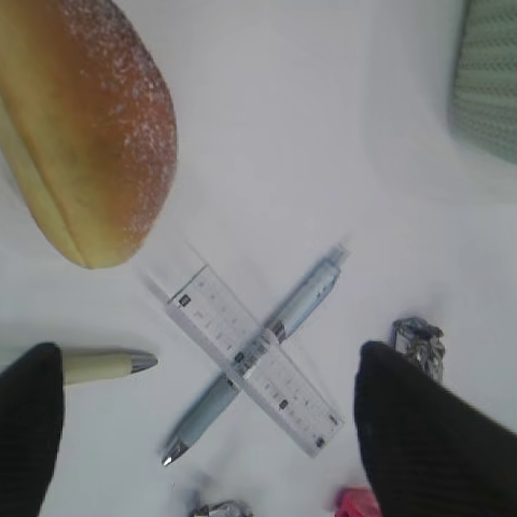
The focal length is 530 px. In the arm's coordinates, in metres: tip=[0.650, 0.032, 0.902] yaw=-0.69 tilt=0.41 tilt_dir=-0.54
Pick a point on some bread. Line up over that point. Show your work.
Bread: pixel (67, 85)
Going straight down, the gripper lands at: (116, 260)
Offset right in the image ≈ -0.016 m
Offset up in the image ≈ 0.062 m
Image right, in the arm's axes = (cos(yaw), sin(yaw)) = (cos(-0.69), sin(-0.69)) = (0.771, -0.637)
Image up, in the arm's axes = (-sin(yaw), cos(yaw)) = (0.637, 0.771)
Move = offset right · image right + offset up · image up = -0.016 · (0.771, -0.637) + 0.062 · (0.637, 0.771) = (0.027, 0.058) m
New position = tip + move = (0.650, 0.032) + (0.027, 0.058) = (0.677, 0.090) m
Length of the move = √(0.027² + 0.058²) = 0.064 m
Lined up before the move (within 0.02 m)? 0.064 ≥ 0.02, so no
